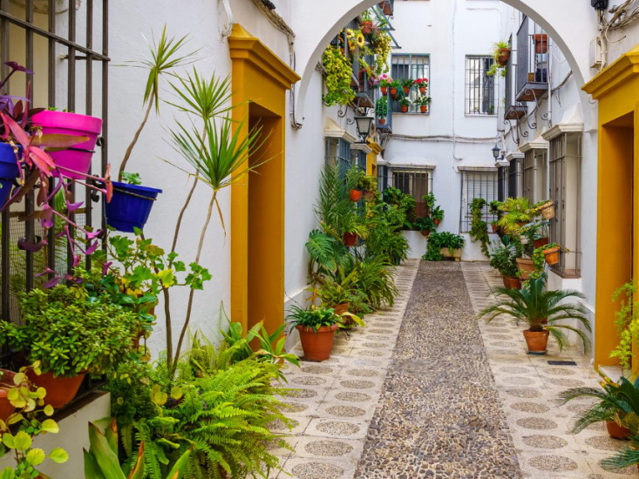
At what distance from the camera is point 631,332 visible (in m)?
3.68

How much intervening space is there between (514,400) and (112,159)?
3612mm

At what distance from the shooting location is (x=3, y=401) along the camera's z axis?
6.70ft

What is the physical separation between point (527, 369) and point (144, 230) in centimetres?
404

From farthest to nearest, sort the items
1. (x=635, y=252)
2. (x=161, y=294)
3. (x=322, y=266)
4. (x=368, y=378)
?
(x=322, y=266) → (x=368, y=378) → (x=635, y=252) → (x=161, y=294)

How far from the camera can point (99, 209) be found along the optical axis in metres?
3.30

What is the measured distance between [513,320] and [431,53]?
10695 millimetres

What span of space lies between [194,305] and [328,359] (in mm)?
2586

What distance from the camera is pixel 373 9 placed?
1074cm

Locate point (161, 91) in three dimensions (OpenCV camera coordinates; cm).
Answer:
(-88, -83, 395)

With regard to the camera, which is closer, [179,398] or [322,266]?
[179,398]

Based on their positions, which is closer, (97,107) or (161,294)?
(97,107)

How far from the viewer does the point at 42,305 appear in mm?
2352

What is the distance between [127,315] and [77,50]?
45.2 inches

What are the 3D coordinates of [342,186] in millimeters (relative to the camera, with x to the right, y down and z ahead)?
(306, -695, 9080)

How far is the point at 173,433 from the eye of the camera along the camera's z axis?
3.17m

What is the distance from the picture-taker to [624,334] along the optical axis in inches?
150

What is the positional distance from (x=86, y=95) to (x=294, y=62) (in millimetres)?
4442

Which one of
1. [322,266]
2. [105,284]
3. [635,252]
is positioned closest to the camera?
[105,284]

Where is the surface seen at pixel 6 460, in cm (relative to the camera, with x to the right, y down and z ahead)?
(-99, 70, 231)

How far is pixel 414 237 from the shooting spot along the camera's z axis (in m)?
17.5

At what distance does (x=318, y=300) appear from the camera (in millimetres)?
8133

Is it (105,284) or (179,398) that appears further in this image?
(179,398)
